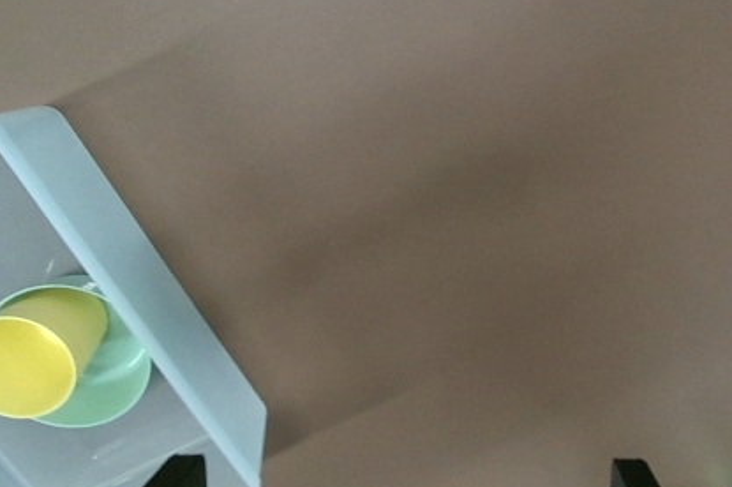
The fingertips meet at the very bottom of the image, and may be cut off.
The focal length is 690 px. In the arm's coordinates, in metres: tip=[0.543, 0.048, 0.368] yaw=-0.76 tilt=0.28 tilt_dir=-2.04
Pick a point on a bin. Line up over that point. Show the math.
Bin: pixel (122, 265)
Going straight down, the gripper lands at: (399, 119)
Error right in the image ≈ -0.184 m
Error up in the image ≈ -0.069 m
Image right, in the arm's axes = (cos(yaw), sin(yaw)) = (cos(-0.76), sin(-0.76)) = (0.725, -0.689)
Image up, in the arm's axes = (-sin(yaw), cos(yaw)) = (0.689, 0.725)
Move = error right × image right + error up × image up = -0.184 × (0.725, -0.689) + (-0.069) × (0.689, 0.725) = (-0.181, 0.077) m
Goal = tip + move = (0.543, 0.048) + (-0.181, 0.077) = (0.362, 0.125) m
Distance to move = √((-0.181)² + 0.077²) = 0.197 m
Lined up before the move (within 0.02 m)? 0.197 ≥ 0.02, so no
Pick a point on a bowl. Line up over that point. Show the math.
Bowl: pixel (110, 389)
Going straight down, the gripper lands at: (399, 119)
Error right in the image ≈ -0.227 m
Error up in the image ≈ -0.185 m
Image right, in the arm's axes = (cos(yaw), sin(yaw)) = (cos(-0.76), sin(-0.76)) = (0.725, -0.689)
Image up, in the arm's axes = (-sin(yaw), cos(yaw)) = (0.689, 0.725)
Move = error right × image right + error up × image up = -0.227 × (0.725, -0.689) + (-0.185) × (0.689, 0.725) = (-0.292, 0.022) m
Goal = tip + move = (0.543, 0.048) + (-0.292, 0.022) = (0.251, 0.070) m
Distance to move = √((-0.292)² + 0.022²) = 0.293 m
Lined up before the move (within 0.02 m)? 0.293 ≥ 0.02, so no
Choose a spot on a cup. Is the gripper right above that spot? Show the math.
Cup: pixel (18, 364)
Going straight down, the gripper lands at: (399, 119)
Error right in the image ≈ -0.245 m
Error up in the image ≈ -0.118 m
Image right, in the arm's axes = (cos(yaw), sin(yaw)) = (cos(-0.76), sin(-0.76)) = (0.725, -0.689)
Image up, in the arm's axes = (-sin(yaw), cos(yaw)) = (0.689, 0.725)
Move = error right × image right + error up × image up = -0.245 × (0.725, -0.689) + (-0.118) × (0.689, 0.725) = (-0.259, 0.083) m
Goal = tip + move = (0.543, 0.048) + (-0.259, 0.083) = (0.284, 0.131) m
Distance to move = √((-0.259)² + 0.083²) = 0.272 m
Lined up (within 0.02 m)? 0.272 ≥ 0.02, so no
